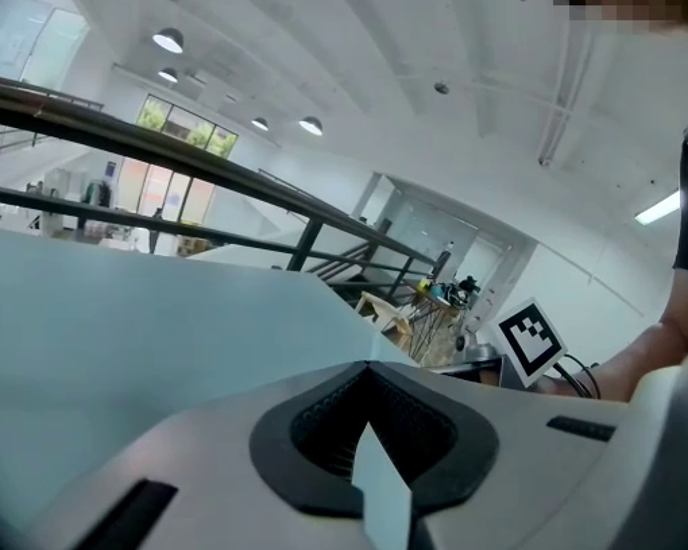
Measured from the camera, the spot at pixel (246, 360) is 0.36 m away.
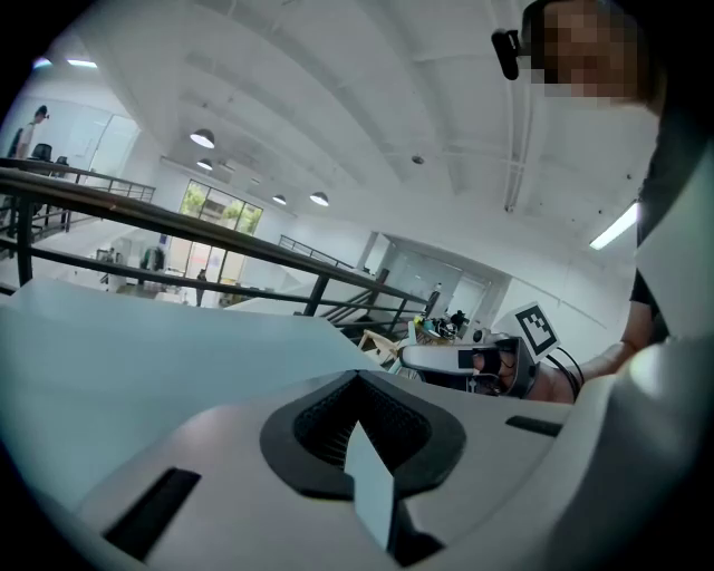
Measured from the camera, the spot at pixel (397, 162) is 3.39 m away.
